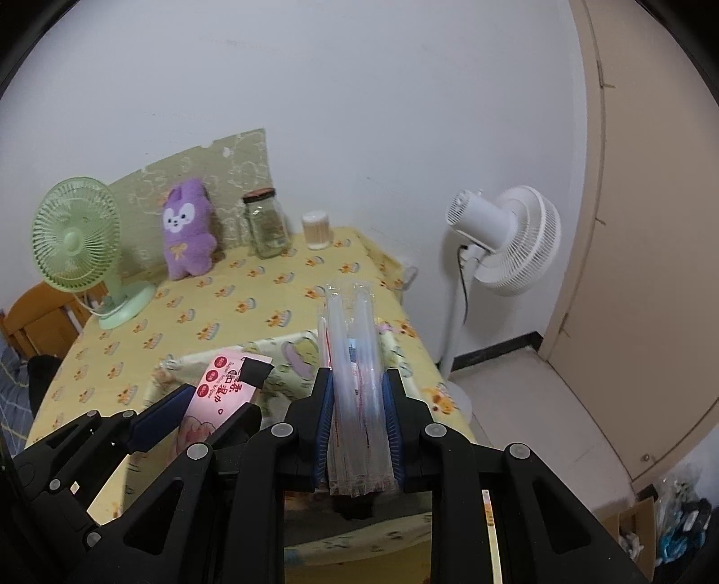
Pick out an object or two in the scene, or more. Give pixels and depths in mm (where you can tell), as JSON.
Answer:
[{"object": "patterned bin", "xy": [288, 351], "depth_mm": 201}, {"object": "white fan", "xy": [508, 238], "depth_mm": 553}, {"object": "clear plastic pack", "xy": [353, 360]}]

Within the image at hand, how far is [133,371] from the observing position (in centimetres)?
30.9

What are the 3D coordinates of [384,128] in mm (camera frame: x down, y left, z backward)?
(-422, -64, -552)

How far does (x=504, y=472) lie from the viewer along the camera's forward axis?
0.061 metres

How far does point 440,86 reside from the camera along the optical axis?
499 millimetres

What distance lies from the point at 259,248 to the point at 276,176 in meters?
0.180

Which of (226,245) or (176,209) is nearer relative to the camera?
(176,209)

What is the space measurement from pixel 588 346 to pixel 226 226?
132.3 centimetres

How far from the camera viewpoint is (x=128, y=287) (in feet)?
1.604

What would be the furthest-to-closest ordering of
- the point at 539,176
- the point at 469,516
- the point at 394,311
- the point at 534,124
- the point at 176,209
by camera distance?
1. the point at 539,176
2. the point at 534,124
3. the point at 176,209
4. the point at 394,311
5. the point at 469,516

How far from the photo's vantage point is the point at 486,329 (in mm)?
1035

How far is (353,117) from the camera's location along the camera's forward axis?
524 mm

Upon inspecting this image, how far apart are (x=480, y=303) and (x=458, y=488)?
0.985m

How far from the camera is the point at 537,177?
26.83 inches

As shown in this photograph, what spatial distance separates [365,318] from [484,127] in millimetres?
749

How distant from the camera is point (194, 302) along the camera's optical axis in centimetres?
44.7

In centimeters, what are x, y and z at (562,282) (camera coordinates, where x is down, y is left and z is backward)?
(-10.6, -85.8, -92.4)

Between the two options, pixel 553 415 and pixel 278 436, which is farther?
pixel 553 415
